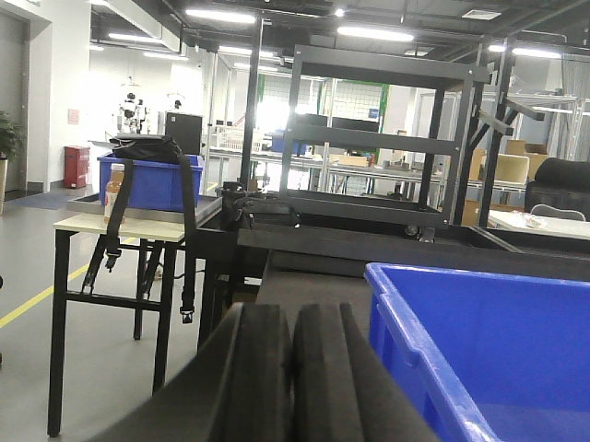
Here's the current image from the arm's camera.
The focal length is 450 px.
From where this photo was taken, how far away is the surface at (x=235, y=310)? Tell me briefly. Answer: Maybe 0.11 meters.
From where this photo was taken, how far away is the surface at (x=279, y=389)? Tell me briefly. Answer: Maybe 0.08 meters.
From where this photo was taken, how far away is the surface at (x=159, y=234)? Tell me briefly. Answer: Maybe 1.50 meters.
From where this photo was taken, how far away is the surface at (x=149, y=217)? Tell me briefly. Answer: Maybe 1.60 meters.
From where this photo was taken, how far away is the surface at (x=112, y=239)? Tell me briefly. Answer: Maybe 1.43 meters.
